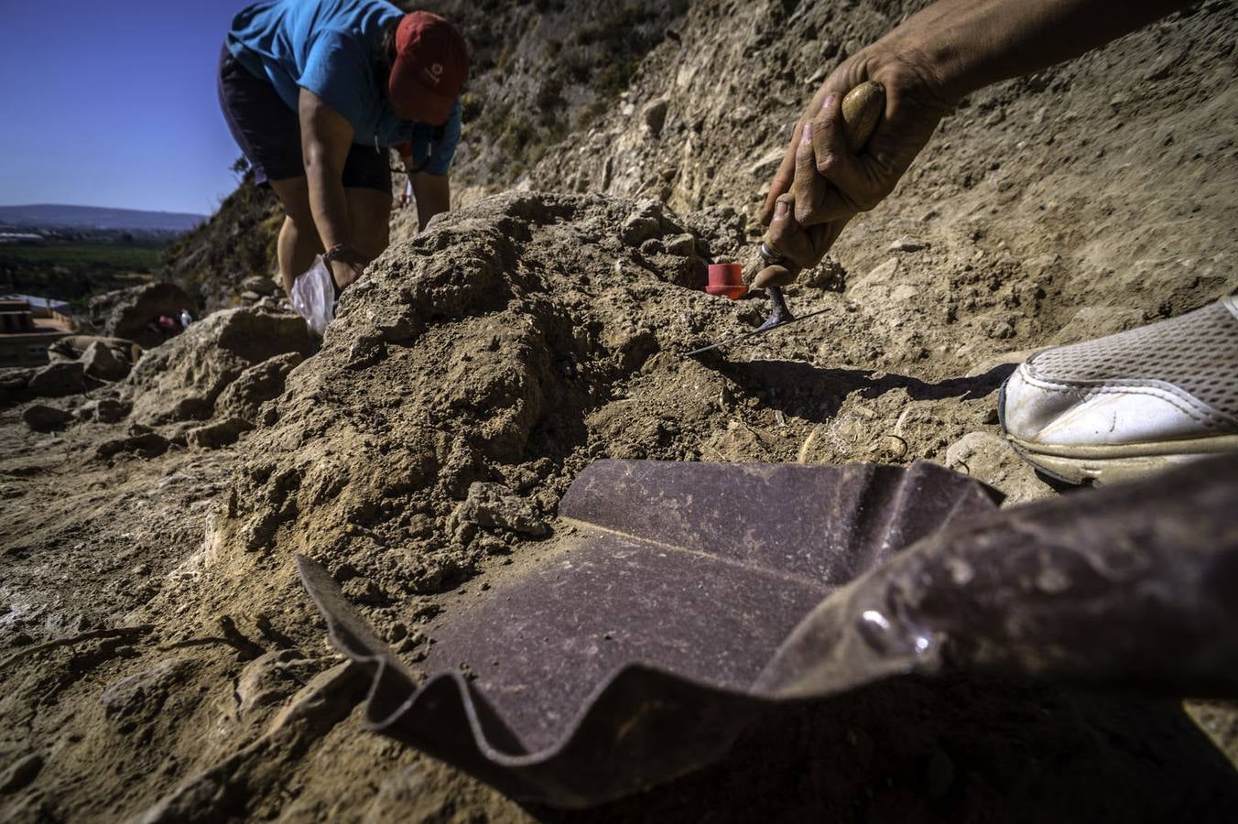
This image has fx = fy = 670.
Measure the plastic bag near (315, 296) to the red baseball cap near (428, 67), straight line.
a: 0.48 metres
b: 0.96 metres
c: 1.90 metres
d: 3.77 metres
a
Tell me how far into the scene the plastic bag near (315, 296) sits, measured from the camera.
a: 0.71 metres
b: 0.38 metres
c: 1.32 metres
c
